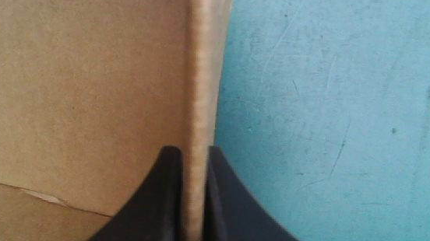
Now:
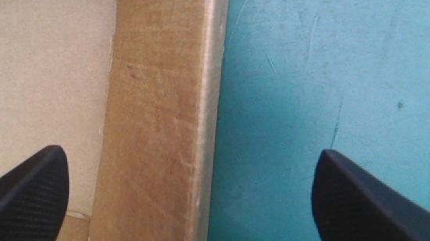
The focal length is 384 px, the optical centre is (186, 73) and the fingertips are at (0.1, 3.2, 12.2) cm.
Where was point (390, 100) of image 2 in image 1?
[386, 126]
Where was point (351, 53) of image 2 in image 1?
[360, 86]
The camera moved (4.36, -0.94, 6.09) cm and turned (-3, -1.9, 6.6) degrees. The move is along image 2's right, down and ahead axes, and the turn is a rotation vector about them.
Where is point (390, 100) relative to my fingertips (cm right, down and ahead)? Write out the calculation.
Same point in image 1: (386, 126)
Lens distortion: small
Corrected for the turn = (386, 126) rotated by (3, 1.9, -6.6) degrees = (405, 82)
Shift in y = 82 - 100 = -18 px
Pixels from centre = 82 - 73 = 9 px
Depth = (focal length * move down - pixels from centre * move ahead) / shift = (384 * (-0.94) - 9 * 6.09) / (-18) = (-360.96 - 54.81) / (-18) = -415.77 / (-18) = 23.1 cm
Right of the camera ~ 12.1 cm
Down from the camera ~ 1.6 cm
From the fingertips = (right, down, depth) - fingertips = (12.1, 1.6, 23.1) - (0.1, 3.2, 12.2) = (12.0, -1.6, 10.9) cm
If I closed now, would that point be between the fingertips? no
